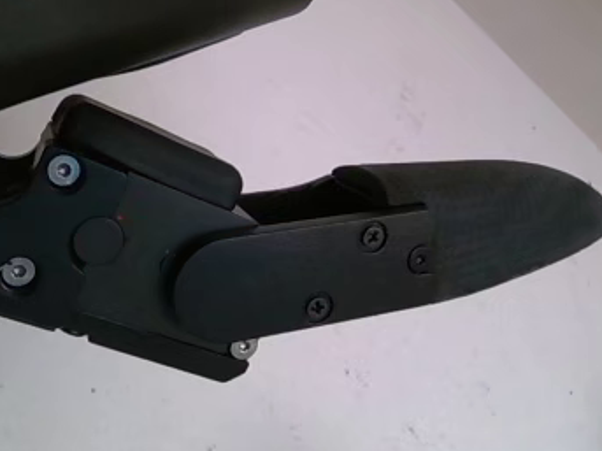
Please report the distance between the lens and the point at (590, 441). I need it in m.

0.323 meters

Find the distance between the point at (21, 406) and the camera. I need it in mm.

173 millimeters

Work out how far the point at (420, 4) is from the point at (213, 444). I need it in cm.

29.5 centimeters

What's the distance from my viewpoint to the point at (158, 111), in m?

0.246 meters

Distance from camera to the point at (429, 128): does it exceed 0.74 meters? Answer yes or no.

No

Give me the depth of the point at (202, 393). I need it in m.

0.207 meters

